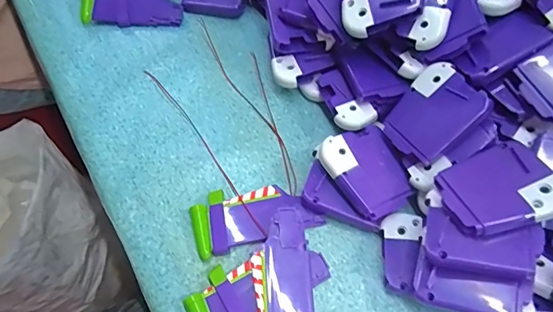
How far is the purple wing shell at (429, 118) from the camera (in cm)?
28.3
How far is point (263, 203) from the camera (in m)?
0.29
